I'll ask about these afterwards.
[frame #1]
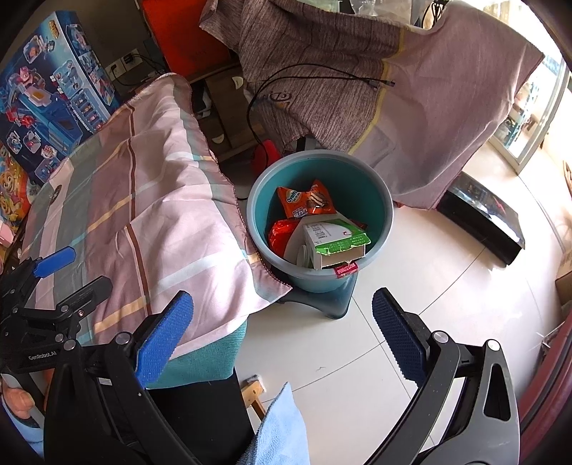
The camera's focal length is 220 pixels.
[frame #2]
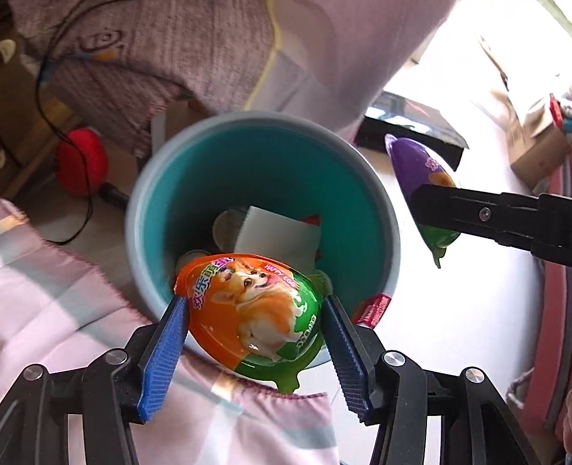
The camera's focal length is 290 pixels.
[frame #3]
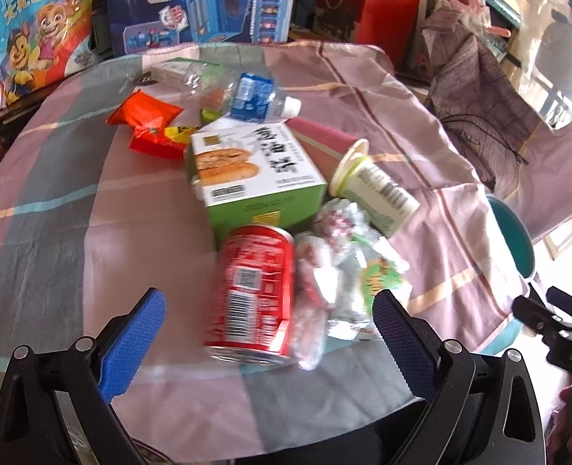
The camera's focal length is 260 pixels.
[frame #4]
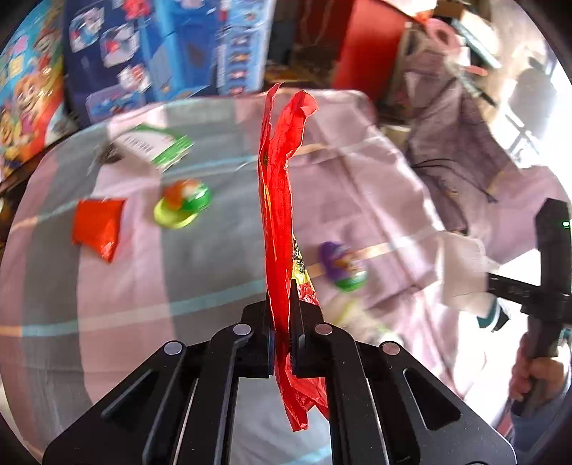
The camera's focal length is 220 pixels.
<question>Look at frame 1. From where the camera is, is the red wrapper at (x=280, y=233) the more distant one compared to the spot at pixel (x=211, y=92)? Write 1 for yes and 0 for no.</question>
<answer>0</answer>
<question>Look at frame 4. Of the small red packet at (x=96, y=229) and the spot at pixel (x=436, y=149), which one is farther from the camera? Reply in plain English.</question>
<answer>The spot at pixel (x=436, y=149) lies farther out.</answer>
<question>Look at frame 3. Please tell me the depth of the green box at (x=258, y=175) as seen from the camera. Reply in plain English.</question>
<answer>Around 7.8 inches.</answer>
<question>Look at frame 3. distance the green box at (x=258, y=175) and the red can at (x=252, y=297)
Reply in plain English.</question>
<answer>Estimated: 3.7 inches.</answer>
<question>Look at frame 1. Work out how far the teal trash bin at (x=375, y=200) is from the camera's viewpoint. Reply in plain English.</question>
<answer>Its depth is about 14.1 inches.</answer>
